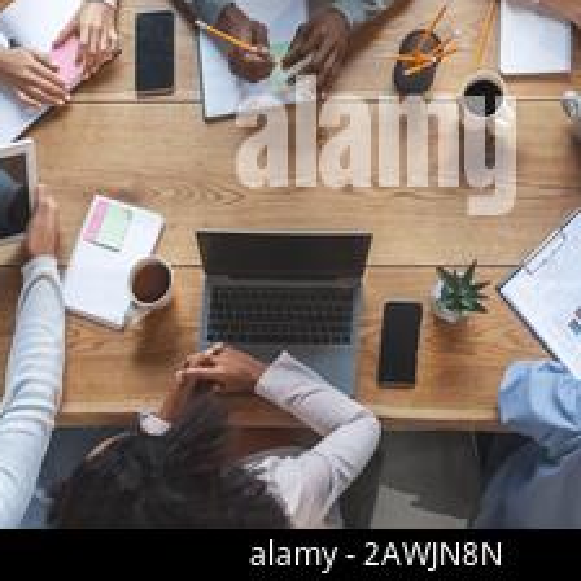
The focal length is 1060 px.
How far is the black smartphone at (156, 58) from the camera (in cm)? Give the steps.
Edge pixels: (155, 10), (155, 95)
True size parallel to the image plane ~ 13.5 cm
Size in the image = 95 - 10 = 85 px
Distance = focal length * true size / size in the image = 1060 * 13.5 / 85 = 168.4 cm
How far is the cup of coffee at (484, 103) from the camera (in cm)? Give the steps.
Edge pixels: (489, 70), (489, 128)
True size parallel to the image plane ~ 9.0 cm
Size in the image = 128 - 70 = 58 px
Distance = focal length * true size / size in the image = 1060 * 9.0 / 58 = 164.5 cm
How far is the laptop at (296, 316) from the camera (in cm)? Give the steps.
Edge pixels: (201, 312), (360, 312)
True size parallel to the image plane ~ 23.5 cm
Size in the image = 360 - 201 = 159 px
Distance = focal length * true size / size in the image = 1060 * 23.5 / 159 = 156.7 cm
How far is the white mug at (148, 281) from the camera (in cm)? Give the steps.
Edge pixels: (150, 256), (150, 311)
True size parallel to the image plane ~ 8.0 cm
Size in the image = 311 - 256 = 55 px
Distance = focal length * true size / size in the image = 1060 * 8.0 / 55 = 154.2 cm
